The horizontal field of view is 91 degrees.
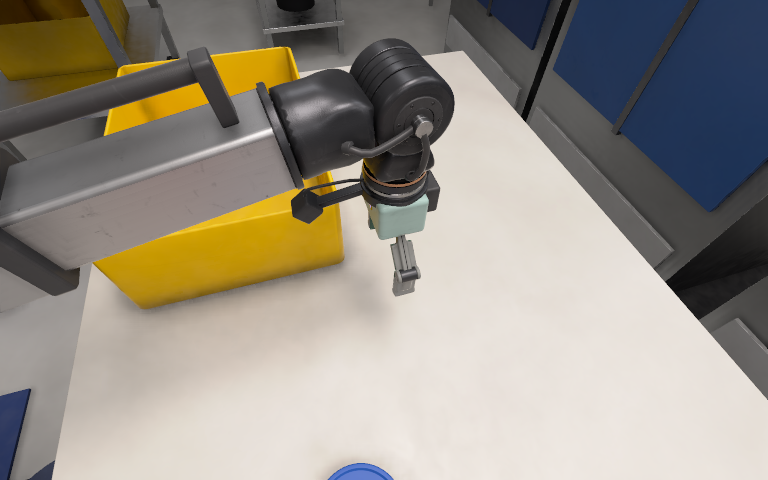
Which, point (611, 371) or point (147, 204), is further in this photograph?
point (611, 371)

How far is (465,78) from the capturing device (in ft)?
3.463

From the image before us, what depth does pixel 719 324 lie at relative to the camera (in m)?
1.167

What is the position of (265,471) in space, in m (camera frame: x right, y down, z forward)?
(-0.149, 0.292, 0.477)

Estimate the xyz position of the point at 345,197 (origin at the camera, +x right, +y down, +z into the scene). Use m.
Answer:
(-0.038, -0.042, 0.378)

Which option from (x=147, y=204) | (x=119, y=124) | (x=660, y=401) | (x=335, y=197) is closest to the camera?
(x=147, y=204)

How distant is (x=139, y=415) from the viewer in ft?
1.683

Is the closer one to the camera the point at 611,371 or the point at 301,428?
the point at 301,428

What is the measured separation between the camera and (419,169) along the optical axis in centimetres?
32.4

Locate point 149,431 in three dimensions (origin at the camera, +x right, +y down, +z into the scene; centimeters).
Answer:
(-31.0, 25.4, 50.1)

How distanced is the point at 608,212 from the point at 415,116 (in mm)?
1449

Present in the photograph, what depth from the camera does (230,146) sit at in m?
0.252

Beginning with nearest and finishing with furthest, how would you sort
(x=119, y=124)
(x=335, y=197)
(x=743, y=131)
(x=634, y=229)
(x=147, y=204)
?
(x=147, y=204)
(x=335, y=197)
(x=119, y=124)
(x=743, y=131)
(x=634, y=229)

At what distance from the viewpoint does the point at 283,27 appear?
252.8cm

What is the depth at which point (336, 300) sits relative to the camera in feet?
2.053

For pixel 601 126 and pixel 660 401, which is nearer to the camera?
pixel 660 401

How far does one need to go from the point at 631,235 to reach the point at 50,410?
2133 millimetres

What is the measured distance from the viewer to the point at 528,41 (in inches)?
66.42

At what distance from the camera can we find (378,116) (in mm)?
278

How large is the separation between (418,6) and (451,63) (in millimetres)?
2765

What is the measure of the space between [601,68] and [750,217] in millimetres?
668

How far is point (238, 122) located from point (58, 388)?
1624 millimetres

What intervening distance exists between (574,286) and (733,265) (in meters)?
1.249
